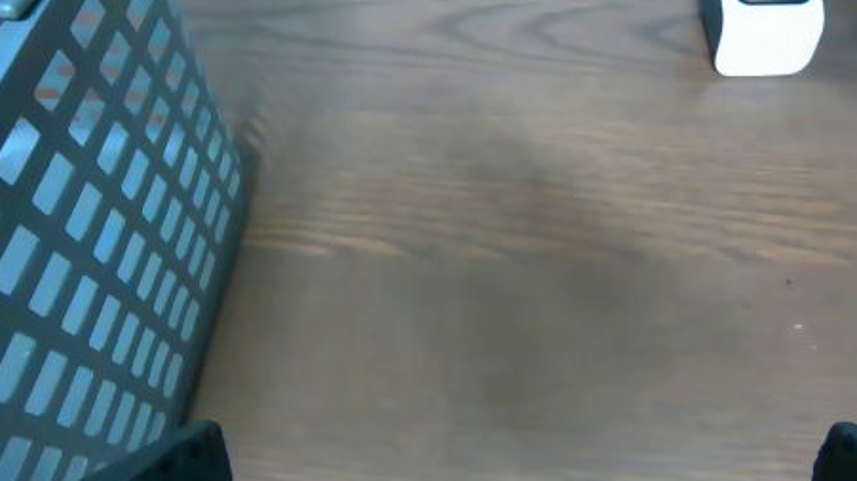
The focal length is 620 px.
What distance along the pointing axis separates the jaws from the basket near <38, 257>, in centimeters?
roughly 15.2 cm
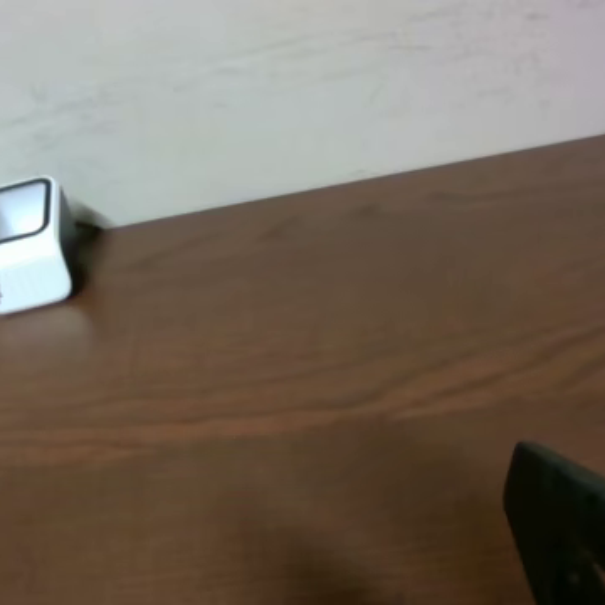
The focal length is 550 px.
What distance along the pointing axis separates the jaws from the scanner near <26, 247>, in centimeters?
roughly 37.8 cm
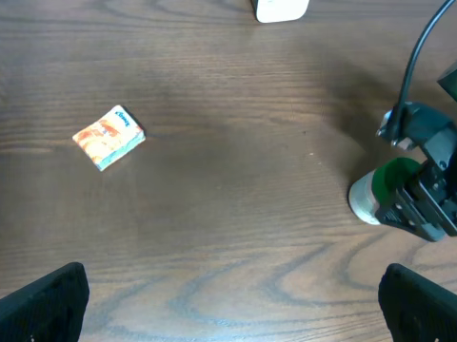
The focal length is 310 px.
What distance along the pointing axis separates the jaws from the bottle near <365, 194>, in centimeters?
roughly 26.8 cm
